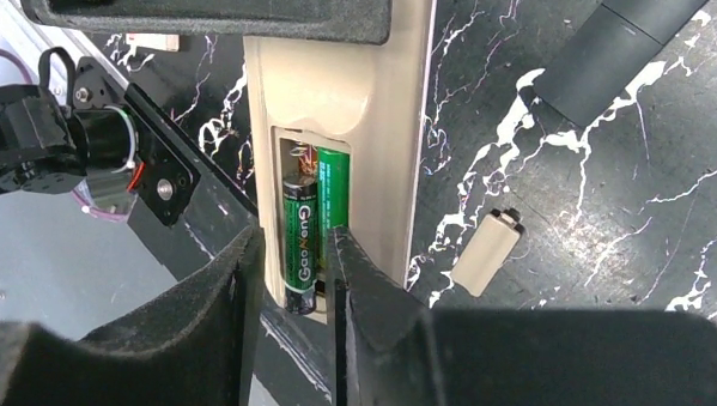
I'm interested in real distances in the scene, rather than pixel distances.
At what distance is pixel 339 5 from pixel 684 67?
0.24 metres

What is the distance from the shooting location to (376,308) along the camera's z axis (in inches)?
3.40

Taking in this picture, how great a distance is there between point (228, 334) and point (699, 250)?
0.27 m

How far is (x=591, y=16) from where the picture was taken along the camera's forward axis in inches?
11.12

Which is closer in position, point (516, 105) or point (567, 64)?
point (567, 64)

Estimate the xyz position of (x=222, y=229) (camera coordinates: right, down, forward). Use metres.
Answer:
(-0.123, 0.023, 0.460)

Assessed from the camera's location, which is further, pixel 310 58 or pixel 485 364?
pixel 310 58

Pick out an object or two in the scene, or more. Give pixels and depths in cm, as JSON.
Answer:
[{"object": "dark battery", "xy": [299, 213], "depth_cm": 14.6}, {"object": "small beige cover", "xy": [485, 249], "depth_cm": 34.0}, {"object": "remote control", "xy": [372, 64], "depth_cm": 11.8}, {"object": "green battery", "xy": [333, 188], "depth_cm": 13.9}]

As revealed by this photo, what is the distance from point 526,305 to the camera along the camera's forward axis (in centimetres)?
33.8

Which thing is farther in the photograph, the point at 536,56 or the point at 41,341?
the point at 536,56

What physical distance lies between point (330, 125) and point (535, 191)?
0.22m

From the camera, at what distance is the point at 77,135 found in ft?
1.43

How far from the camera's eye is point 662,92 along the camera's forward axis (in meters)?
0.28

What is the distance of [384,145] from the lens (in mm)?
129

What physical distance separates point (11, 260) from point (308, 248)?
0.70 meters

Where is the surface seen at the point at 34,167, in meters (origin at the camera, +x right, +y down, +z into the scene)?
(-0.254, -0.028, 0.385)

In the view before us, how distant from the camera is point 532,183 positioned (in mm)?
321

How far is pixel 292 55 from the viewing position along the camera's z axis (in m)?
0.12
